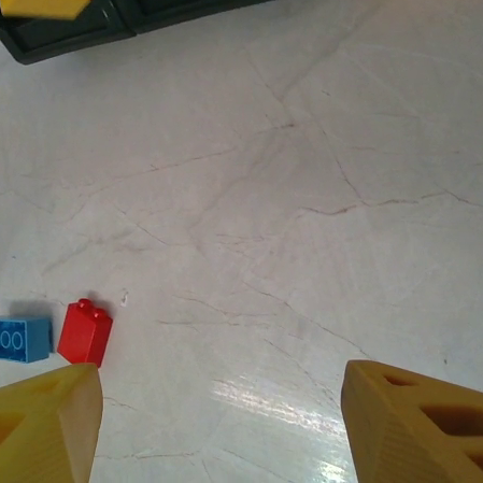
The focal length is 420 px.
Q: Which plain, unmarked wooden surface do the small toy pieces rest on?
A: It isn't plain wood; it's pale with marble-like veins
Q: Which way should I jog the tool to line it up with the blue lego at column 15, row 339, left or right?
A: Left.
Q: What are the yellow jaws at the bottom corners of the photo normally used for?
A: Gripping and picking up objects
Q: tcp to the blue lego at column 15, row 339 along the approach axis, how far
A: Roughly 0.184 m.
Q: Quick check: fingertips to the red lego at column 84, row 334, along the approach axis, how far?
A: Roughly 0.158 m.
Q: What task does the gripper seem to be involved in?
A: It seems to be picking up or sorting toy building bricks.
